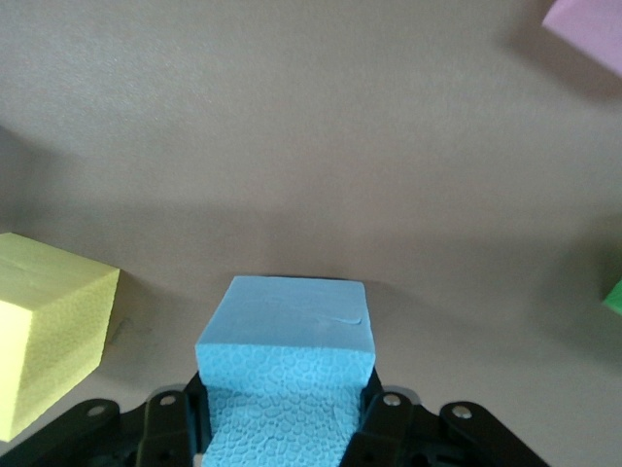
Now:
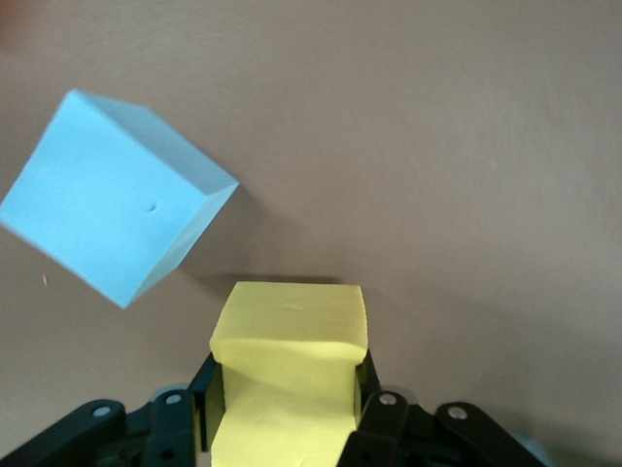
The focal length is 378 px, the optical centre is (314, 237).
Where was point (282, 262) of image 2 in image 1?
[64, 197]
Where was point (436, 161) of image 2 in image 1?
[177, 42]
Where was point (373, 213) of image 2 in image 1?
[133, 118]
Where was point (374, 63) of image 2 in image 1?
out of view
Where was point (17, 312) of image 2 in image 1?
out of view
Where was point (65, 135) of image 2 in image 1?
out of view
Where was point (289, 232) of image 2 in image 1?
[59, 162]
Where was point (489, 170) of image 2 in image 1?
[234, 35]
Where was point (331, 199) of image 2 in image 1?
[88, 116]
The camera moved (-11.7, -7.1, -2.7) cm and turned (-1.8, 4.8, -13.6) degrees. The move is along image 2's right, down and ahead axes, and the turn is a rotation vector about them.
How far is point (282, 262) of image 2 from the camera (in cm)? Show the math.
Same point in image 1: (64, 197)
Lens distortion: small
Without the rotation = (64, 197) rotated by (1.8, -4.8, 13.6) degrees = (34, 117)
Disparity in x = 34 - 282 = -248 px
Pixels from centre = 34 - 314 = -280 px
Depth = (focal length × move right - pixels from centre × move ahead) / disparity = (378 × (-11.7) - (-280) × (-2.7)) / (-248) = (-4422.6 - 756) / (-248) = -5178.6 / (-248) = 20.9 cm
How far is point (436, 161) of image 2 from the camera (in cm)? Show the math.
Same point in image 1: (177, 42)
Lens distortion: small
Without the rotation = (177, 42) rotated by (1.8, -4.8, 13.6) degrees = (192, -11)
Disparity in x = 192 - 436 = -244 px
Pixels from centre = 192 - 314 = -122 px
Depth = (focal length × move right - pixels from centre × move ahead) / disparity = (378 × (-11.7) - (-122) × (-2.7)) / (-244) = (-4422.6 - 329.4) / (-244) = -4752 / (-244) = 19.5 cm
